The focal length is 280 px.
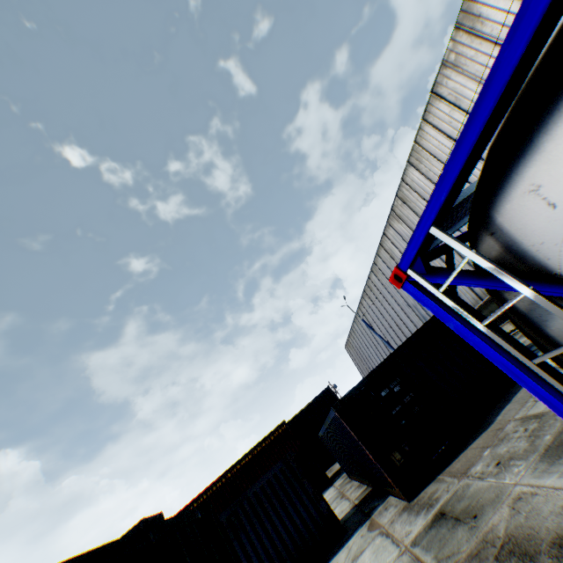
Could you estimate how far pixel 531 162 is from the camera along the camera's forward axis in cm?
141

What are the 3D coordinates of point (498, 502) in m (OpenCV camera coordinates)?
(3.63, 3.70, 4.71)

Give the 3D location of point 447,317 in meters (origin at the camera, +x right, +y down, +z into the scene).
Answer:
(1.34, 0.29, 2.27)

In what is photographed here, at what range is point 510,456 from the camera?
5.55 meters

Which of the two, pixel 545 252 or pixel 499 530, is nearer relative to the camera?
pixel 545 252

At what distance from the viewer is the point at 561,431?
4965 mm

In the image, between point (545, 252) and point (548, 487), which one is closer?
point (545, 252)

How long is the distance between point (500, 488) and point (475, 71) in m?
16.7

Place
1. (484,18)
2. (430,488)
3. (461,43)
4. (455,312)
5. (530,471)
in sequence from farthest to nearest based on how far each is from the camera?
(461,43) → (484,18) → (430,488) → (530,471) → (455,312)

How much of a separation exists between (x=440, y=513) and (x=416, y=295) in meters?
6.21

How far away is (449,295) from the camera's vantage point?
7.63 ft

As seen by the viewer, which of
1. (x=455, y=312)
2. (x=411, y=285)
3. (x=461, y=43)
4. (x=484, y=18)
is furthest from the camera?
(x=461, y=43)

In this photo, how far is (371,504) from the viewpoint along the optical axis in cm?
993

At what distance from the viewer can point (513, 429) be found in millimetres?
6395

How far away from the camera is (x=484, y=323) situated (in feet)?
6.49

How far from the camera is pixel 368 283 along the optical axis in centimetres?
3234

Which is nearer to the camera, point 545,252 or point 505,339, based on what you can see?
point 545,252

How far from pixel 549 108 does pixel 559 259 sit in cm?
74

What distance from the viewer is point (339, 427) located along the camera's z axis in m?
10.3

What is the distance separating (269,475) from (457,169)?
11981mm

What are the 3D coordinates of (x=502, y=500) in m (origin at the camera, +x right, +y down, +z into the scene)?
(3.66, 3.63, 4.66)

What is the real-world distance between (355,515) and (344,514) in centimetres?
173

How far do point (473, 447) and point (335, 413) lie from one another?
12.5 ft
